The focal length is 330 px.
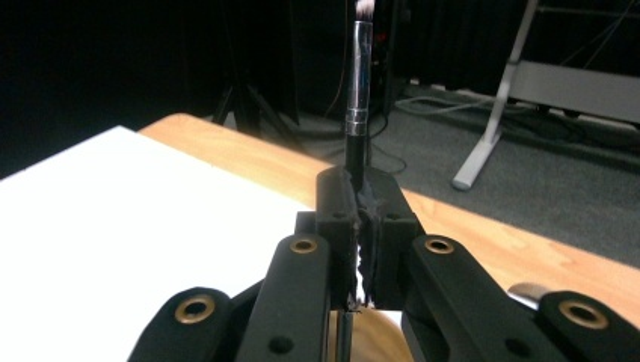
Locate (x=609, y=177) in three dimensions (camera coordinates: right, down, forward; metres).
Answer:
(1.240, -0.015, 1.395)

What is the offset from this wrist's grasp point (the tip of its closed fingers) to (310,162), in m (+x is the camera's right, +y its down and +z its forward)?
(-0.021, -0.031, 0.319)

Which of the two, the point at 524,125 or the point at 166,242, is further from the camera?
the point at 524,125

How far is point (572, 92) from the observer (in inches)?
50.42

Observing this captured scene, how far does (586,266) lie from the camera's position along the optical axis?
0.292m

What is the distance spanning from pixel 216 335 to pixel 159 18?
1.225 m

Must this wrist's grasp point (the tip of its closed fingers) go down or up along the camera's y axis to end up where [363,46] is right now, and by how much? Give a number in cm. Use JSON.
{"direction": "up", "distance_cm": 3.8}

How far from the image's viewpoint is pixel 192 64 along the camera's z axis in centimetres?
120.5

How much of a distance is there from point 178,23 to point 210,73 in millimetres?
228

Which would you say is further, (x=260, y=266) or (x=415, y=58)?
(x=415, y=58)

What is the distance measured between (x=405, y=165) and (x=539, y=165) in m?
0.599

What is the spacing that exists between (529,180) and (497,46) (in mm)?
863

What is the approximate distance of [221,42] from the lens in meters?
1.268

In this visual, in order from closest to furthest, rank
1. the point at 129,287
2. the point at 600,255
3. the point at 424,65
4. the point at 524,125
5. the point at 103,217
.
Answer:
the point at 129,287 < the point at 103,217 < the point at 600,255 < the point at 524,125 < the point at 424,65

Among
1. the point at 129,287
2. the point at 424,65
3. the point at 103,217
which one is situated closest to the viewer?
the point at 129,287

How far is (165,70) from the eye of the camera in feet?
3.609

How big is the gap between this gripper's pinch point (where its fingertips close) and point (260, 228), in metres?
0.214

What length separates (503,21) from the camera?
5.698 ft

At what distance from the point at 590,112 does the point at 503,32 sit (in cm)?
72.1

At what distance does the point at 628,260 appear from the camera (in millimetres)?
1075

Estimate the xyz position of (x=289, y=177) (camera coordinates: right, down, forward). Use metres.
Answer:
(-0.037, -0.004, 0.406)

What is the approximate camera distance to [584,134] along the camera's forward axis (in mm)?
1648

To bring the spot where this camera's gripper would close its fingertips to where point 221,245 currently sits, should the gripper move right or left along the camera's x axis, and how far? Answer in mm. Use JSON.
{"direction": "left", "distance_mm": 98}

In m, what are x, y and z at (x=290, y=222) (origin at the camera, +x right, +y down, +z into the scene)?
(-0.028, 0.040, 0.317)

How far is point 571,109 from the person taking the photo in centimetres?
131.6

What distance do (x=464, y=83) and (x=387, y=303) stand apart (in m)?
2.229

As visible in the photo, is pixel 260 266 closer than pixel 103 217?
Yes
